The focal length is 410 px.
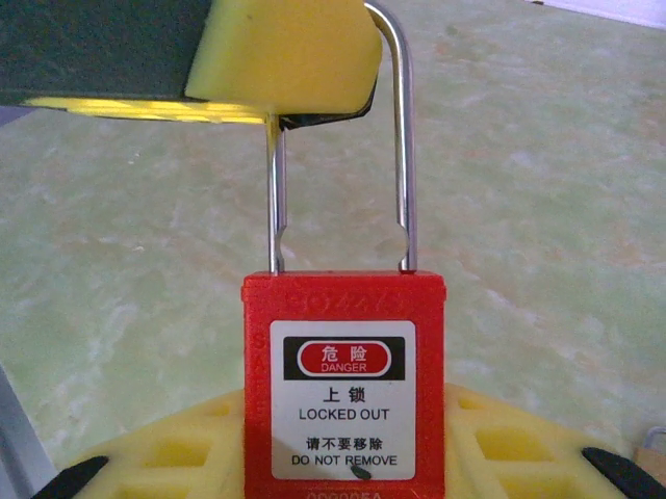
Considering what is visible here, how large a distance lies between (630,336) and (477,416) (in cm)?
23.3

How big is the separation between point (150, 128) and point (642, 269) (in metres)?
0.462

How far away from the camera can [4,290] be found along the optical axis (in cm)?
30.9

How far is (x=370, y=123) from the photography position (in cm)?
40.5

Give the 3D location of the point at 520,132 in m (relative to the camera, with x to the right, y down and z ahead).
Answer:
(0.172, -0.110, 0.376)

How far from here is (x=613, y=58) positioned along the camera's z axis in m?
0.442

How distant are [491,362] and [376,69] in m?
0.210

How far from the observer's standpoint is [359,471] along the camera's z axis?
7.2 centimetres

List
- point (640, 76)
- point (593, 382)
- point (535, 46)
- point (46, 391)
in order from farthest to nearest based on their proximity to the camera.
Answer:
point (535, 46) → point (640, 76) → point (46, 391) → point (593, 382)

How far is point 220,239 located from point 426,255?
16.1 centimetres

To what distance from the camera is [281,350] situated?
74mm

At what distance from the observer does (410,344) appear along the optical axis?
7.4 centimetres

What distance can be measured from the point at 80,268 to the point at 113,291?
0.043 metres

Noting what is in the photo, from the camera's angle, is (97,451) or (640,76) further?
(640,76)

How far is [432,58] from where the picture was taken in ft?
1.558

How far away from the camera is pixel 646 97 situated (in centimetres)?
39.4

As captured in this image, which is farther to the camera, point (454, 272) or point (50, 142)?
point (50, 142)

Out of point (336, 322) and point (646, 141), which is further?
point (646, 141)

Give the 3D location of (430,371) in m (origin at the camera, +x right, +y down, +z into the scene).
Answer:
(0.017, 0.022, 0.073)

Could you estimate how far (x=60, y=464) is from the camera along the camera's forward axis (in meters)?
0.226

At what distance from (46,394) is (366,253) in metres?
0.230

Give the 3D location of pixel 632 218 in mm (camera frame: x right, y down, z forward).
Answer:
(223, -24, 302)

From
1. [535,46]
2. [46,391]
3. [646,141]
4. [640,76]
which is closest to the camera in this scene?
[46,391]
